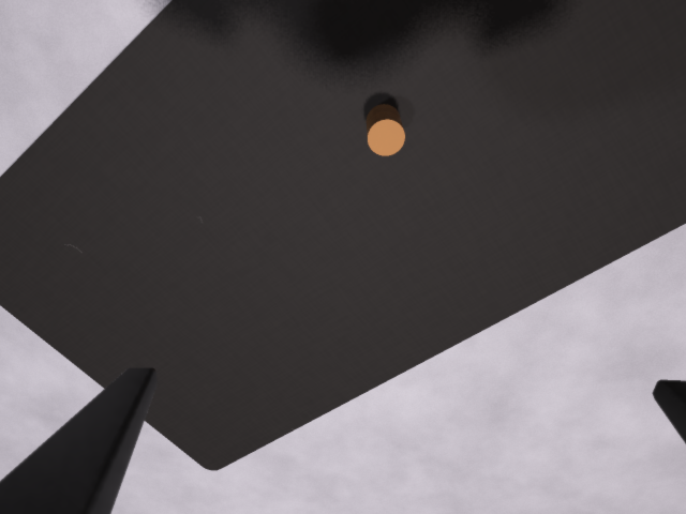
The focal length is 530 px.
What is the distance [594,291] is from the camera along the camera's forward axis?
1.075 feet

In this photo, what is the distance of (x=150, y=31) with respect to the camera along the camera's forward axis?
0.834 feet

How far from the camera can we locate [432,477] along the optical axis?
1.357ft

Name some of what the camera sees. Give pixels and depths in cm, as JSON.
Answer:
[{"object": "cylinder", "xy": [385, 130], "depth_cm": 24.8}]

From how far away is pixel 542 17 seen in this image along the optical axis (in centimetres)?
25.1

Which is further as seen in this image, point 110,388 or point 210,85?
point 210,85

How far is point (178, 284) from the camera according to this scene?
327 millimetres

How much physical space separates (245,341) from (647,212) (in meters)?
0.25

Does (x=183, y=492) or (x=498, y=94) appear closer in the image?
(x=498, y=94)

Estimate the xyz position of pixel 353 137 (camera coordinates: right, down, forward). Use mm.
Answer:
(5, -62, 280)

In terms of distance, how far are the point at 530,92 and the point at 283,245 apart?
6.01 inches

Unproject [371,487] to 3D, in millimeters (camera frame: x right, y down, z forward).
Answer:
(22, 182, 422)

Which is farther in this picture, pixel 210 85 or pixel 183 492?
pixel 183 492

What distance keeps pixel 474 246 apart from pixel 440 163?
5.5 centimetres

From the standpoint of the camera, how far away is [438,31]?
0.833 feet

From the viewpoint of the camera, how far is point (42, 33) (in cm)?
25.7

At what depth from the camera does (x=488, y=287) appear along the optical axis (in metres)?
0.32

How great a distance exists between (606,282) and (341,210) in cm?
16.2
